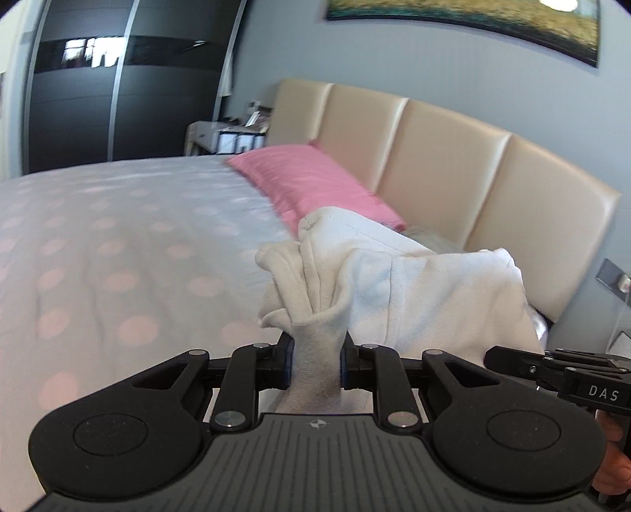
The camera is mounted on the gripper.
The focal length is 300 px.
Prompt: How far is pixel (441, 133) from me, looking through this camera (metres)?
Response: 0.994 m

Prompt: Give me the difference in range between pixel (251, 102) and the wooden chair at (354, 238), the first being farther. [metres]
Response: This image doesn't seem to have a wooden chair in it.

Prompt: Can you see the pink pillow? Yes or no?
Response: Yes

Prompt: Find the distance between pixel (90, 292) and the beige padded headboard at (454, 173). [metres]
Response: 1.179 m

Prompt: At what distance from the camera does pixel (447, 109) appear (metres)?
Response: 0.963 m

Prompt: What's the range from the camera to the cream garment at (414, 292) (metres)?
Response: 0.171 m

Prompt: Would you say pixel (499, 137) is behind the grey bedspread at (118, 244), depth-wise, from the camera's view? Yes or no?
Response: Yes

